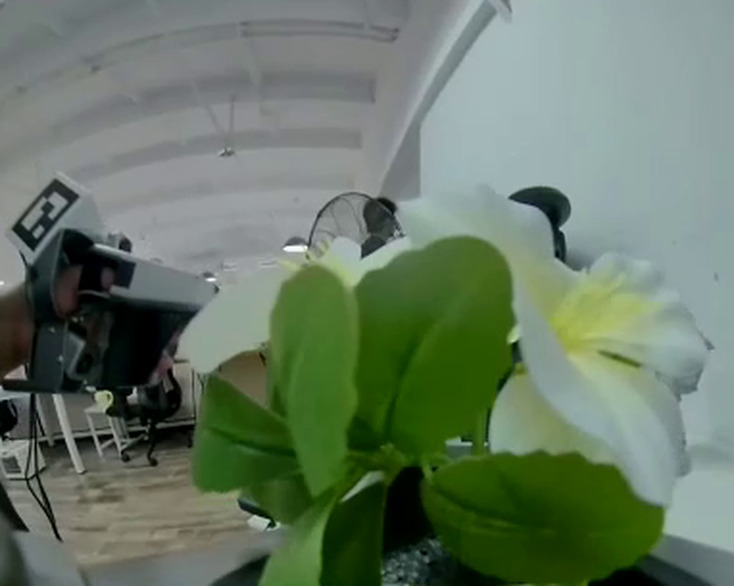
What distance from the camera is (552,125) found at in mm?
633

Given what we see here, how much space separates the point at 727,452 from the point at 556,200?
1.578ft

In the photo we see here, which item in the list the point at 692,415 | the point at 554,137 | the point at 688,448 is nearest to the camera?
the point at 688,448

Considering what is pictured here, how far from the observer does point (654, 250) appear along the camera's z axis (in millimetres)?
350

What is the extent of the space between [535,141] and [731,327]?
0.69m

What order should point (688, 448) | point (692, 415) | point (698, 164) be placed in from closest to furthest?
point (688, 448) → point (692, 415) → point (698, 164)

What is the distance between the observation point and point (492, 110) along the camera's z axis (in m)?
0.95

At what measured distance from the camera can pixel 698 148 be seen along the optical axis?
10.33 inches

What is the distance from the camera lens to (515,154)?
805mm

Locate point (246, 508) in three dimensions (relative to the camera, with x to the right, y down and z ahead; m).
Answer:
(-0.224, 0.331, 0.406)

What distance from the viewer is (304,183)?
16.344 feet

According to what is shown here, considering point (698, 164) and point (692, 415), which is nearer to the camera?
point (692, 415)

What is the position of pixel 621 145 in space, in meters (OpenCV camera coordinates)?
(0.460, -0.333, 0.422)

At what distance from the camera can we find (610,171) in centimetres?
45.5

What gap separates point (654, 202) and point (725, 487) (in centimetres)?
47.1

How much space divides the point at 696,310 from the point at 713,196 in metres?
0.18

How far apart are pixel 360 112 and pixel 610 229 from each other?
3.92 metres

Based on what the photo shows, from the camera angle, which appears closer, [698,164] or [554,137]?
[698,164]

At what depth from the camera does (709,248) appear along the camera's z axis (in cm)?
24.6

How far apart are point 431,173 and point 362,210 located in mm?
663

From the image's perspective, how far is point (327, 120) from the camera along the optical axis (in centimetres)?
379.5

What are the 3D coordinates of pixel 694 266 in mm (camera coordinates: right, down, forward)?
(484, -81, 271)
